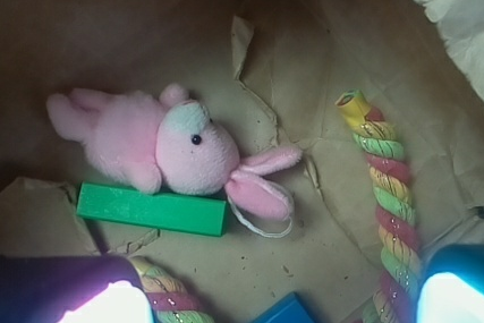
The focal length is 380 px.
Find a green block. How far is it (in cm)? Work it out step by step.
Pixel: (115, 204)
Edge pixels: (149, 226), (153, 195)
Apparent size = sqrt((153 - 149)**2 + (226 - 195)**2) = 31 px
Real size ~ 1.5 cm
Depth = focal length * real size / apparent size = 380 * 1.5 / 31 = 18.4 cm
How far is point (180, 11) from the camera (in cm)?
20.9
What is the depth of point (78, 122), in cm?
17.5
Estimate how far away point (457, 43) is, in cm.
8.7
